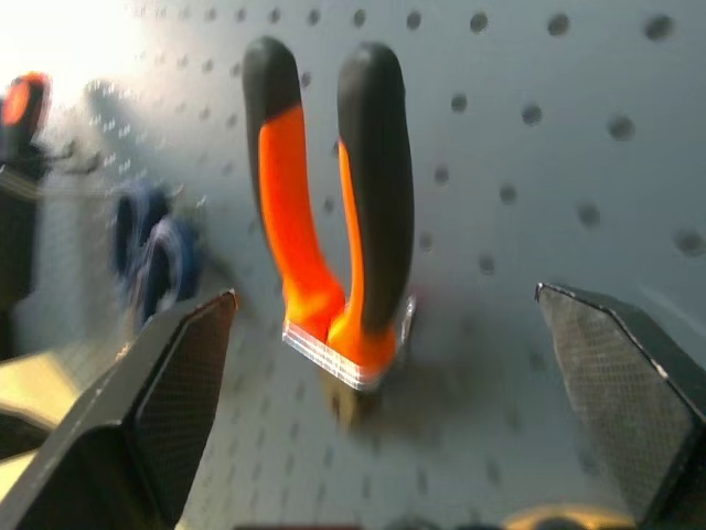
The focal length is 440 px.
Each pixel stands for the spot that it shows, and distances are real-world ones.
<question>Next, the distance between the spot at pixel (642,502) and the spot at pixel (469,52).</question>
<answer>About 0.129 m apart.</answer>
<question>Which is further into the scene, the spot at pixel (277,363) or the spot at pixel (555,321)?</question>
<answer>Probably the spot at pixel (277,363).</answer>
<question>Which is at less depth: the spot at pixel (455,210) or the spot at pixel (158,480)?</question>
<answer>It's the spot at pixel (158,480).</answer>
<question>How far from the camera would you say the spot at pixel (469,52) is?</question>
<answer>It's about 0.140 m away.</answer>
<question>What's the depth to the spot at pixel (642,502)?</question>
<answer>I'd estimate 0.067 m.</answer>
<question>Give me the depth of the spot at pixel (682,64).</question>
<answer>The spot at pixel (682,64) sits about 0.109 m away.</answer>
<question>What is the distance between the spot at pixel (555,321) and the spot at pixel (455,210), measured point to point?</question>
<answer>Somewhere around 0.063 m.</answer>
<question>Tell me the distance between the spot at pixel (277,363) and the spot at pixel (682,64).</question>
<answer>Approximately 0.195 m.</answer>
